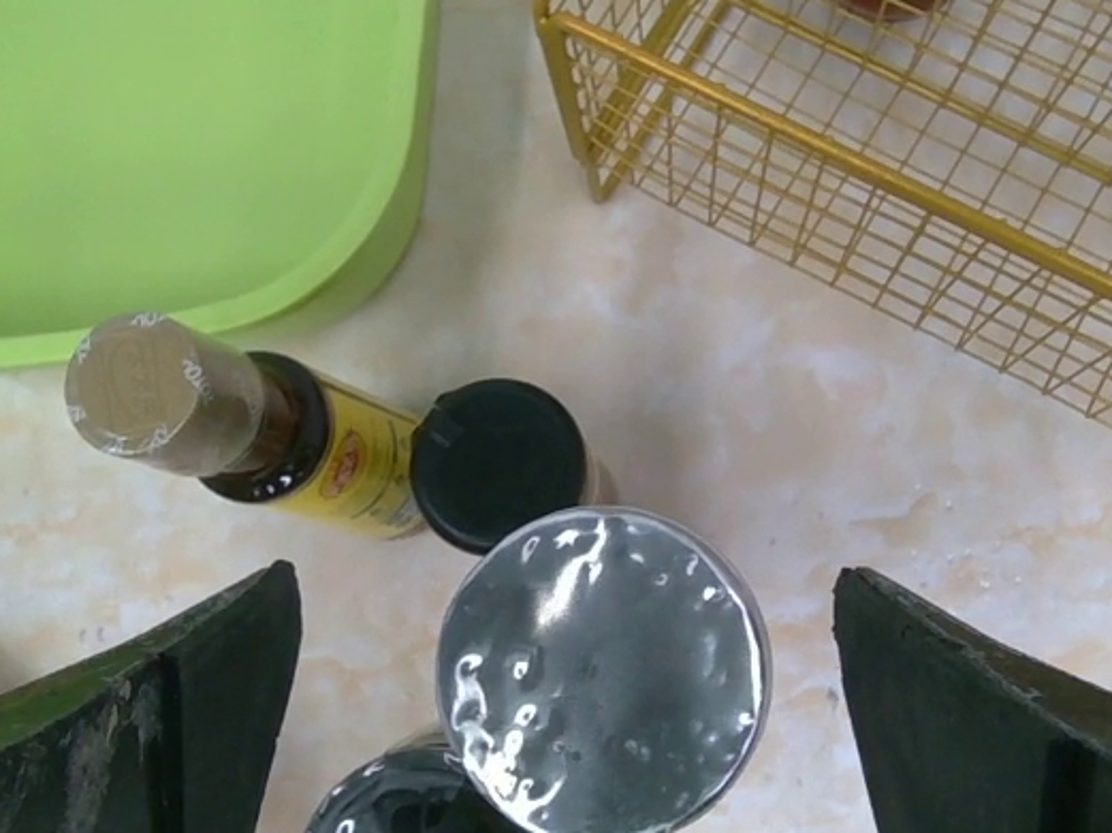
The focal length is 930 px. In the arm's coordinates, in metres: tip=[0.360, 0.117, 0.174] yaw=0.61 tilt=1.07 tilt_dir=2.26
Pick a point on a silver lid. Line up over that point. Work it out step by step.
Silver lid: pixel (605, 654)
Going straight down, the gripper lands at: (573, 589)
Offset right in the image ~ 0.005 m
Offset up in the image ~ -0.011 m
Image right, in the arm's axes = (cos(yaw), sin(yaw)) = (cos(0.61), sin(0.61)) = (0.820, 0.573)
Image up, in the arm's axes = (-sin(yaw), cos(yaw)) = (-0.573, 0.820)
Move = offset right * image right + offset up * image up = 0.005 * (0.820, 0.573) + (-0.011) * (-0.573, 0.820) = (0.010, -0.006) m
New position = tip + move = (0.360, 0.117) + (0.010, -0.006) = (0.370, 0.111) m
Length of the move = sqrt(0.010**2 + (-0.006)**2) = 0.012 m
Lined up to begin with (within 0.02 m)? 0.012 < 0.02, so yes
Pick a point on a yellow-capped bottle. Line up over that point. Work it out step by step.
Yellow-capped bottle: pixel (233, 419)
Going straight down, the gripper lands at: (573, 589)
Offset right in the image ~ -0.069 m
Offset up in the image ~ 0.034 m
Image right, in the arm's axes = (cos(yaw), sin(yaw)) = (cos(0.61), sin(0.61)) = (0.820, 0.573)
Image up, in the arm's axes = (-sin(yaw), cos(yaw)) = (-0.573, 0.820)
Move = offset right * image right + offset up * image up = -0.069 * (0.820, 0.573) + 0.034 * (-0.573, 0.820) = (-0.076, -0.012) m
New position = tip + move = (0.360, 0.117) + (-0.076, -0.012) = (0.284, 0.105) m
Length of the move = sqrt((-0.076)**2 + (-0.012)**2) = 0.077 m
Lined up to begin with (within 0.02 m)? 0.077 >= 0.02, so no
